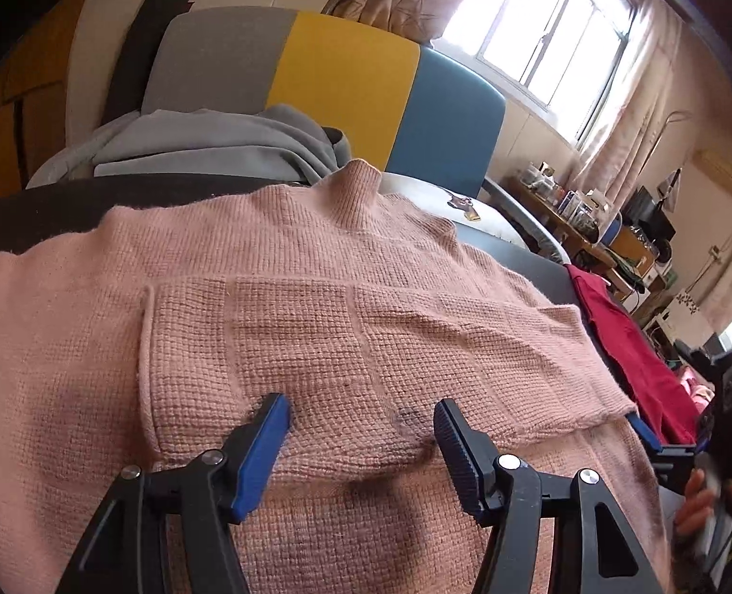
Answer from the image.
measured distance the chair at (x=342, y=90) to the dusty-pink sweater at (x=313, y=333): 30.9 inches.
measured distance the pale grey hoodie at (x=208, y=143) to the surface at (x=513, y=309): 22.9 inches.
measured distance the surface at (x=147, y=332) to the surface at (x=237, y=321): 1.8 inches.
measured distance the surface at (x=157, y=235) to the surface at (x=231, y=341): 4.4 inches.
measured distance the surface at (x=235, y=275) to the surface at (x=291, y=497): 4.5 inches.
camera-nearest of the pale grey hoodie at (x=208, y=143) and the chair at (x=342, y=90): The pale grey hoodie.
